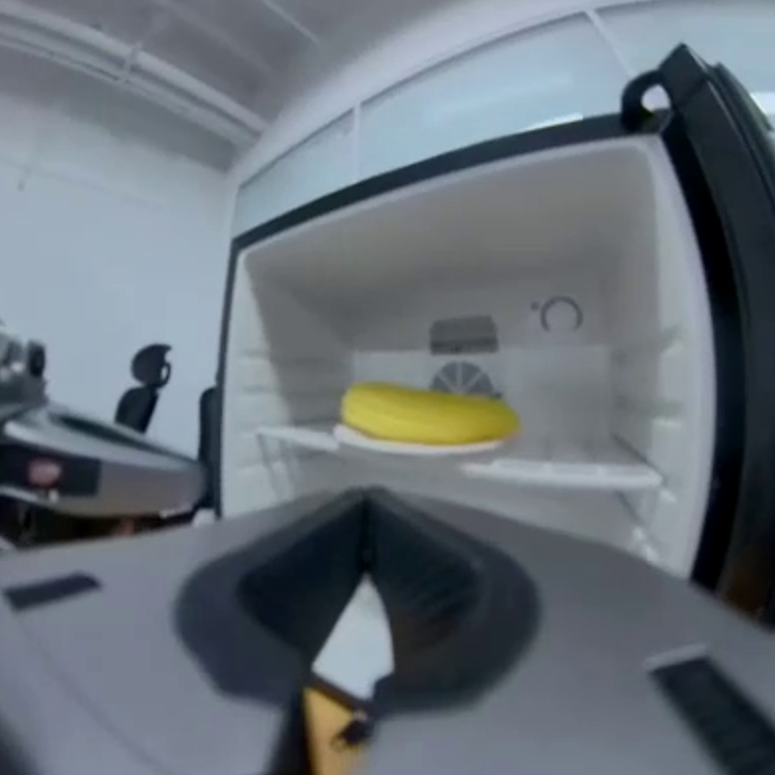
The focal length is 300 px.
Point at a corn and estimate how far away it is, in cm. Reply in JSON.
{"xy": [379, 411], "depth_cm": 23.6}
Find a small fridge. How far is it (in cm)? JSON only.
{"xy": [631, 275], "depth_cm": 16.6}
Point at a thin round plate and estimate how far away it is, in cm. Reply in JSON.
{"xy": [347, 435], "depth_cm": 23.6}
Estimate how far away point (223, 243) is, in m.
1.860
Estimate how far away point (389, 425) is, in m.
0.226
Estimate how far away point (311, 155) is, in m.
1.386
